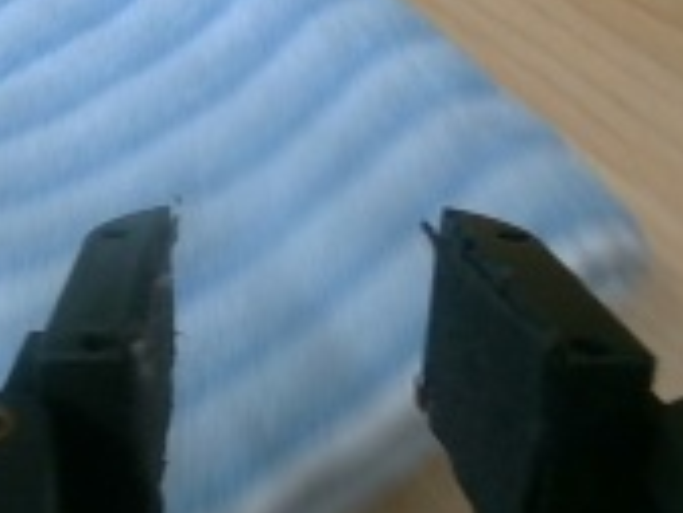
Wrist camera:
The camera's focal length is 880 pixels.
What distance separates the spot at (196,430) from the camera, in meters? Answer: The depth is 0.161 meters.
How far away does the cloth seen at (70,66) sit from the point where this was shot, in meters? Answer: Close to 0.207 meters.
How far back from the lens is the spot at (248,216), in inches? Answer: Depth: 7.4 inches.
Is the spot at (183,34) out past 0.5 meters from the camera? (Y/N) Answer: N
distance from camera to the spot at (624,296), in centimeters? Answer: It's about 18.6 centimeters away.
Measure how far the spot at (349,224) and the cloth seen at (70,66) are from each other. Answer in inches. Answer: ~3.2 inches
